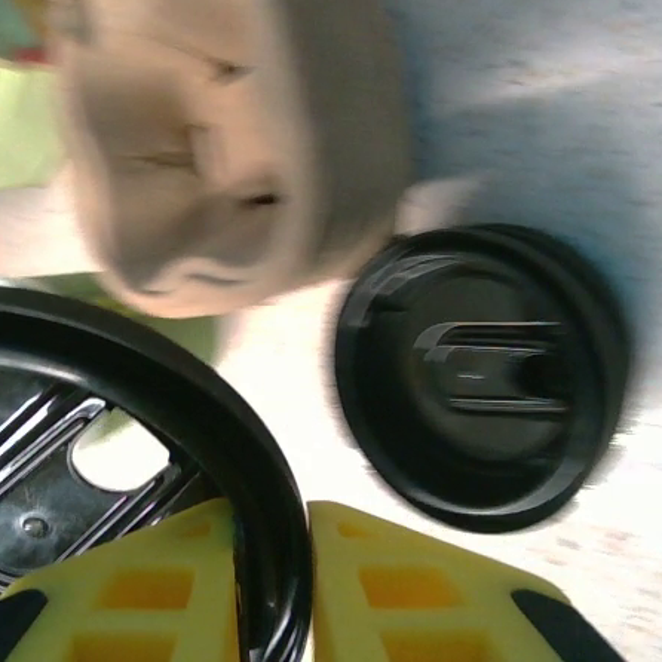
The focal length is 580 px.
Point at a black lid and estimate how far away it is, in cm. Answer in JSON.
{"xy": [480, 358], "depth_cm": 17.8}
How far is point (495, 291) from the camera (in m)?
0.165
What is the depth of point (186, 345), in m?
0.283
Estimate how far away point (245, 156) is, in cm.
20.3
